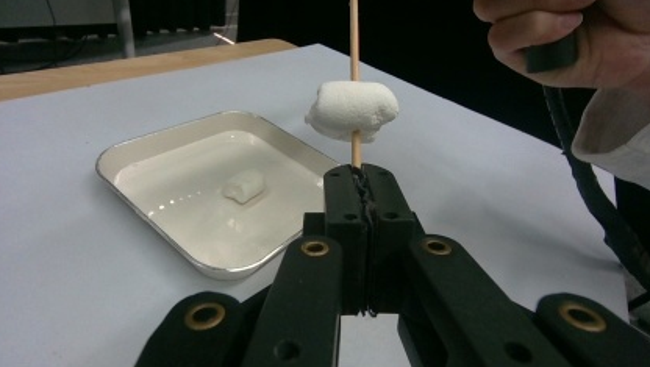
### the camera and the desk at [55, 253] less than 90 mm apart? (yes/no)
no

### Tell me how far it is between the tray at [133, 152] and the surface at [199, 205].
71 mm

### From this vantage point, how far off is the surface at [589, 292]?
264 mm

